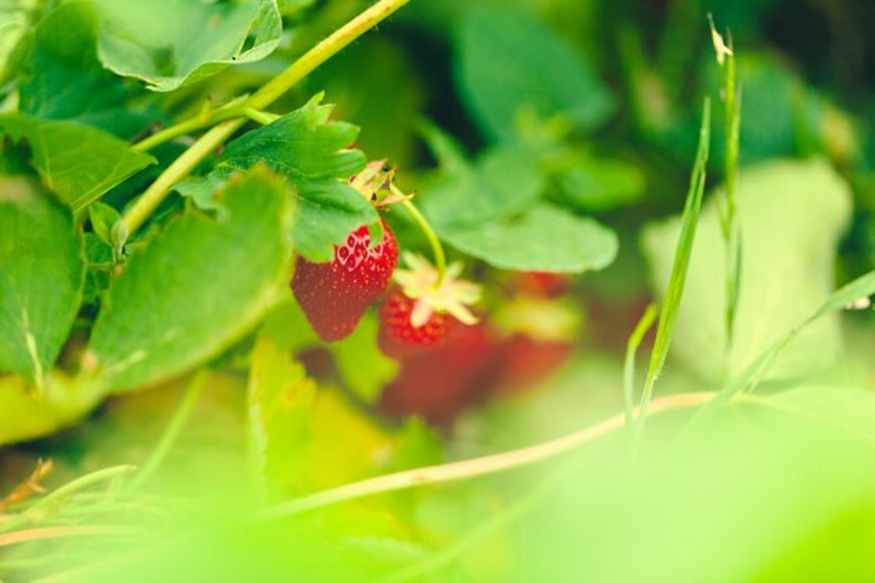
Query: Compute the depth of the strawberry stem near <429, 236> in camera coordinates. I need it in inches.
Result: About 12.8in
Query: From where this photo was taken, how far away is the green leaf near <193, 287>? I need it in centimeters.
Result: About 25.1cm
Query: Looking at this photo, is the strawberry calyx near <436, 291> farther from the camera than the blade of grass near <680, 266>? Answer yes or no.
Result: Yes
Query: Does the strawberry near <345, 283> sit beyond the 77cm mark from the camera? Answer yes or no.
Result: No
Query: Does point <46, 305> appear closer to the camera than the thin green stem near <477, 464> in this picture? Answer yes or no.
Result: Yes
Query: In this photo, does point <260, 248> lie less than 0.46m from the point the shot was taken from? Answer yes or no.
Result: Yes
